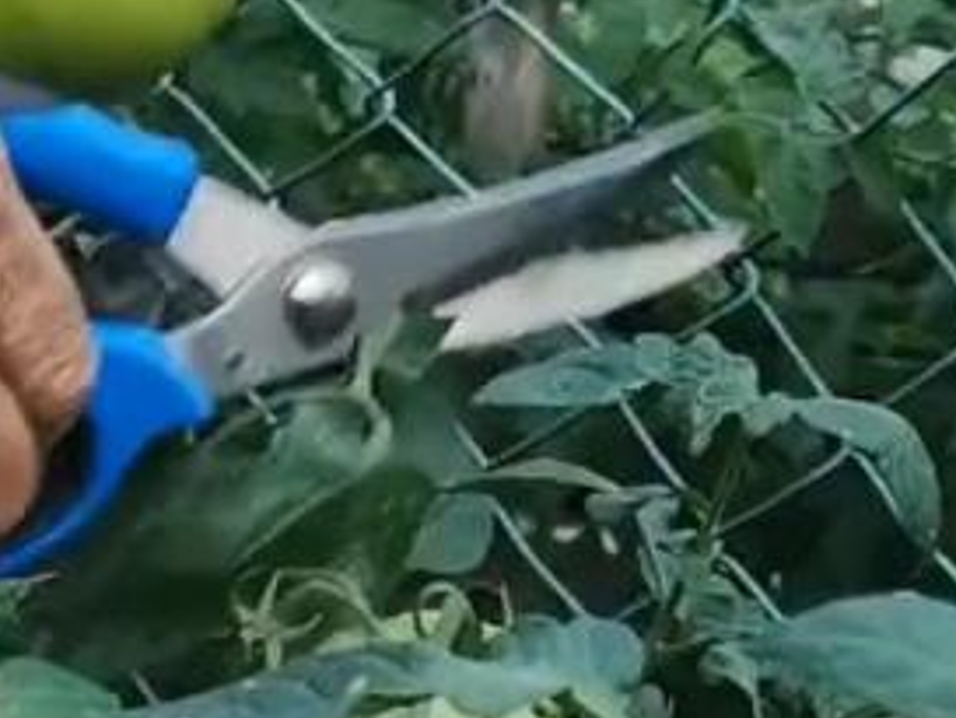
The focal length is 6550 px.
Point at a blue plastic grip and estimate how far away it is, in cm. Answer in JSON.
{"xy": [113, 450], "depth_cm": 100.8}
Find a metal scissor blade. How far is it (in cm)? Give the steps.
Position in the image: (418, 264)
Edge pixels: (187, 355), (712, 124)
Size in the image = sqrt((712 - 187)^2 + (355 - 124)^2) = 574 px
Actual size ≈ 9.0 cm
Distance from the camera = focal length * actual size / size in the image = 6550 * 9.0 / 574 = 102.7 cm
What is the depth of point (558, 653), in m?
0.89
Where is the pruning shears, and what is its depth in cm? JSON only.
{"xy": [253, 313], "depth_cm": 101.5}
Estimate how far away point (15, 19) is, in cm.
106.1
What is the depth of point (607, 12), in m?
1.31
